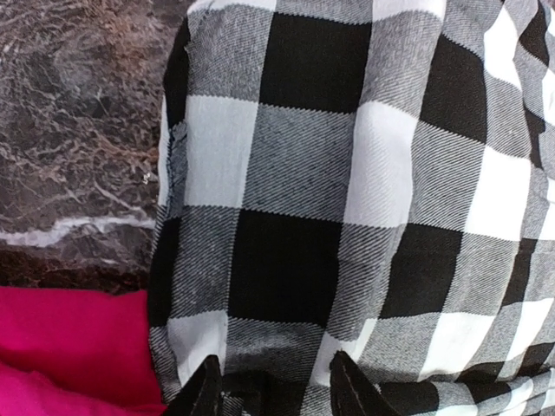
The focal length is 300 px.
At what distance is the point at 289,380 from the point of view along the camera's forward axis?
0.10 metres

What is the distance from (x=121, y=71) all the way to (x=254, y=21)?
0.06 meters

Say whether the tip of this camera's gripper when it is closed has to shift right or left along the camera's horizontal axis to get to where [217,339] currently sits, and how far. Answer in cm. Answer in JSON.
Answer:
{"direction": "left", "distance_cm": 2.1}

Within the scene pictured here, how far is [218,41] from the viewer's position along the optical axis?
9.8cm

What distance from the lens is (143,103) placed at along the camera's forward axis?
0.11 meters

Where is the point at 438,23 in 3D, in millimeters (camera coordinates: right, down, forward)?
(62, -68, 82)

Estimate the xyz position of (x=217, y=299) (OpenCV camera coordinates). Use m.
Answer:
(-0.018, 0.032, 0.100)

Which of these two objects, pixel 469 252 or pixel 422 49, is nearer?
pixel 422 49

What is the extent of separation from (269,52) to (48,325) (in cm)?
12.6

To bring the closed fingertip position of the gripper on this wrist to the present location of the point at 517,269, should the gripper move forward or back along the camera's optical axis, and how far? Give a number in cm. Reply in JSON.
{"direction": "forward", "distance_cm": 2.4}

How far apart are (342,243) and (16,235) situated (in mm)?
140

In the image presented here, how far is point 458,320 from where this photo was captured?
0.379ft

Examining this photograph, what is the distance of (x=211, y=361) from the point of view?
8.5 cm

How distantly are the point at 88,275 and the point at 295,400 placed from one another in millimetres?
98

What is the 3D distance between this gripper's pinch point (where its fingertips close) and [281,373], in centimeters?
1.5

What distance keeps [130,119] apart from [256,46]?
56 mm

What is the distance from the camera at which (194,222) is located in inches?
3.92

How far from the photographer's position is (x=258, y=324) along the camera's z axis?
0.339 feet

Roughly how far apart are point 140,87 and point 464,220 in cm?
14.5

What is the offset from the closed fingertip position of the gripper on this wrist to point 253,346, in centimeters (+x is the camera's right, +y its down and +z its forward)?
(-0.9, -0.3, 1.0)

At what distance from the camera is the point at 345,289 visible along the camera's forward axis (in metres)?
0.10

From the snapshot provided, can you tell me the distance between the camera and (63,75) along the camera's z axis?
0.328 feet

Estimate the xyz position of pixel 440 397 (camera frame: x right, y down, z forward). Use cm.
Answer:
(8.8, 9.8, 11.6)
